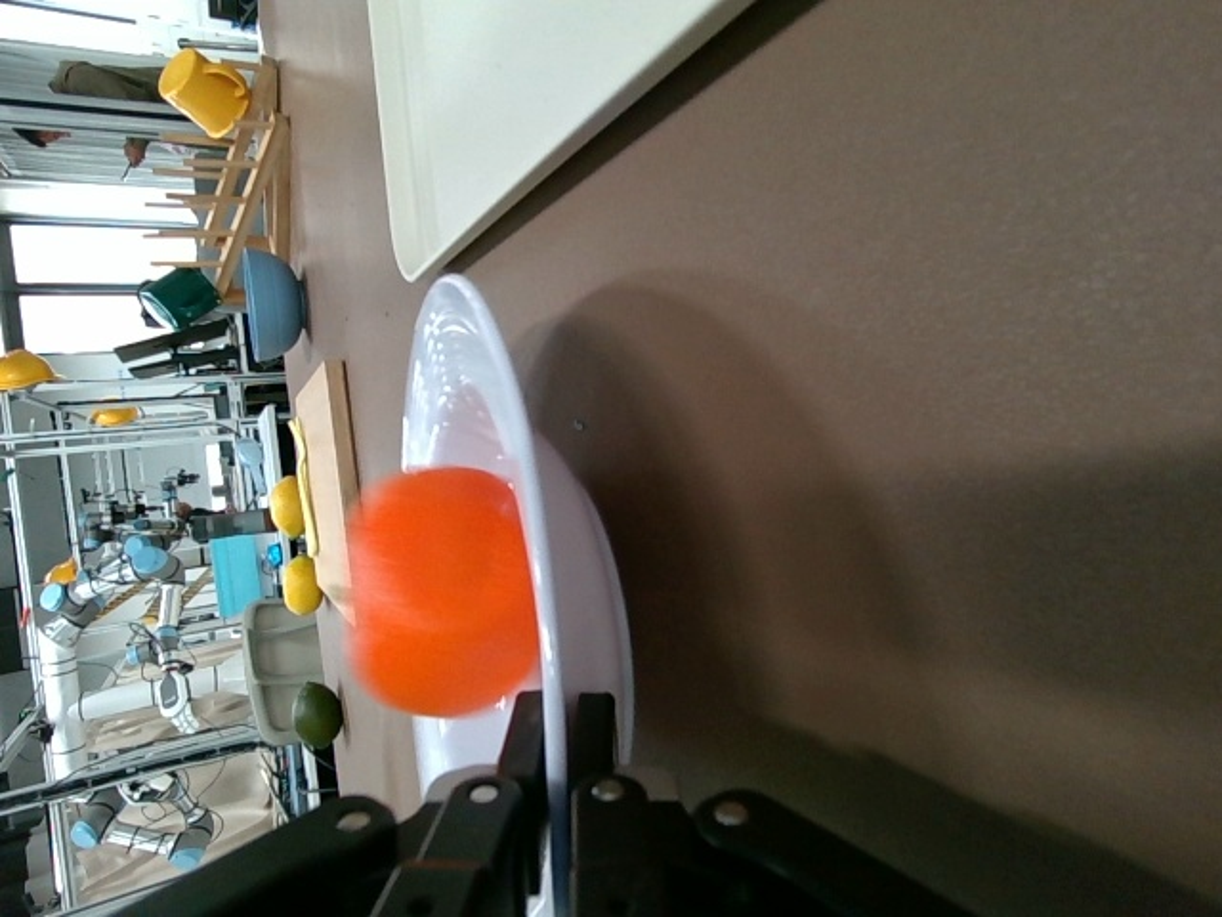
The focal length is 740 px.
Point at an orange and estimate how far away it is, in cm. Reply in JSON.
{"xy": [443, 644], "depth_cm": 19.0}
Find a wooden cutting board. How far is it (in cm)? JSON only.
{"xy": [319, 405], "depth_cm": 70.6}
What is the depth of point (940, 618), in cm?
12.3
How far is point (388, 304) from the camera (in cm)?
46.9
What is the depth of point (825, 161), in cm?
13.4
